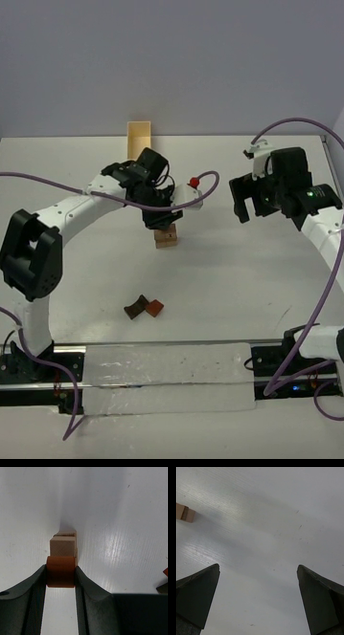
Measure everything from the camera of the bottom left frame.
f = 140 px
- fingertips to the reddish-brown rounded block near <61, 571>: 9 mm
